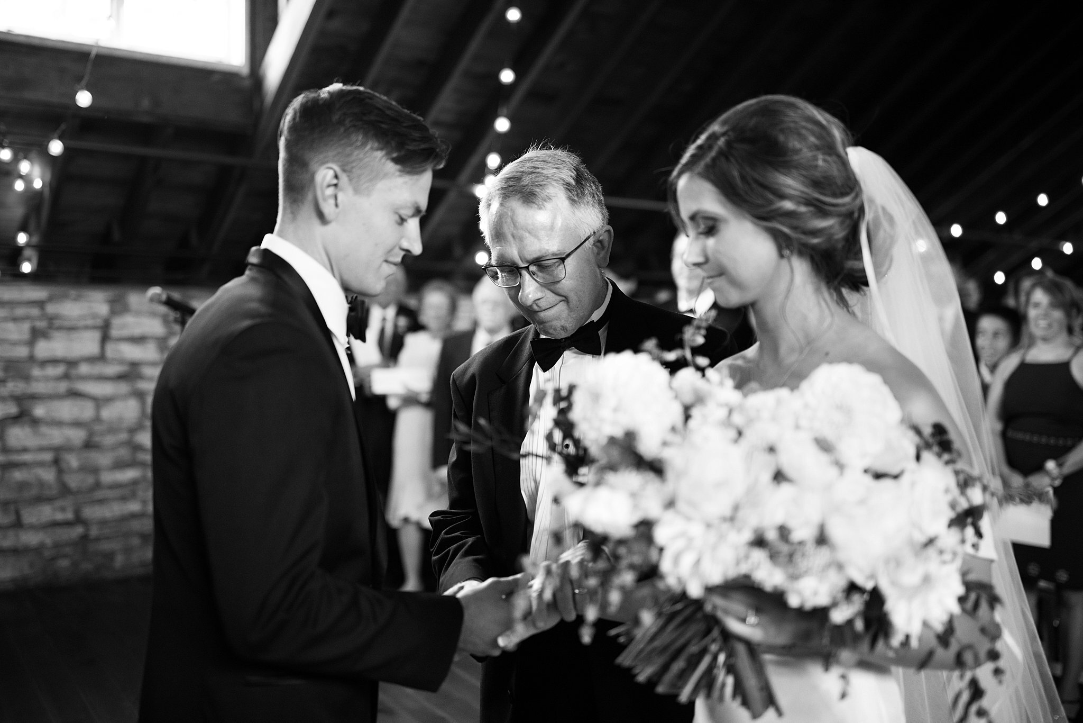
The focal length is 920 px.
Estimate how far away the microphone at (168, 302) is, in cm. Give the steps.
Opposite edges: (147, 290), (195, 312)
Real size across the line of sight ≈ 24.7 cm
Apparent size = √((195 − 147)² + (312 − 290)²) = 53 px
Depth = focal length × real size / apparent size = 920 × 24.7 / 53 = 428.8 cm
